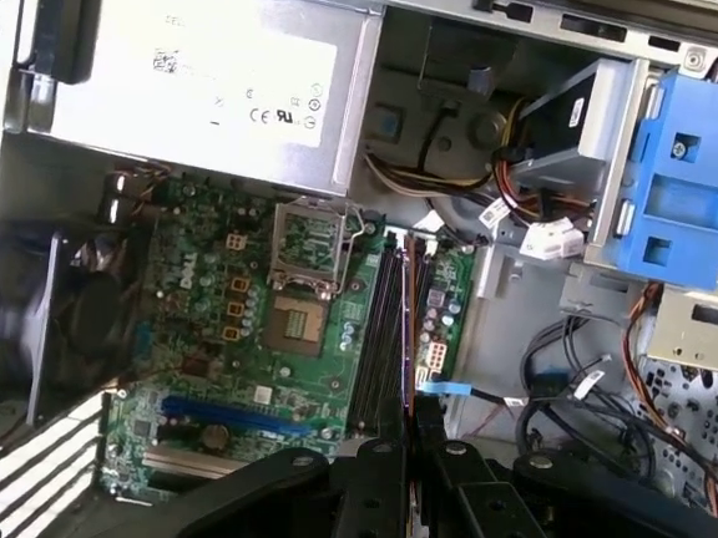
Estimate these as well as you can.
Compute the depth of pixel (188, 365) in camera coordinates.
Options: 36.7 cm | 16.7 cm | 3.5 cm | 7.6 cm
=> 36.7 cm
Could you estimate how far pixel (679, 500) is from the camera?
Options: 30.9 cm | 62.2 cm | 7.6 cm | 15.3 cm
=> 30.9 cm
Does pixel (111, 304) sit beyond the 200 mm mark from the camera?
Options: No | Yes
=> Yes
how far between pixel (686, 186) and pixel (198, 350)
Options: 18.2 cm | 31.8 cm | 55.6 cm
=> 31.8 cm
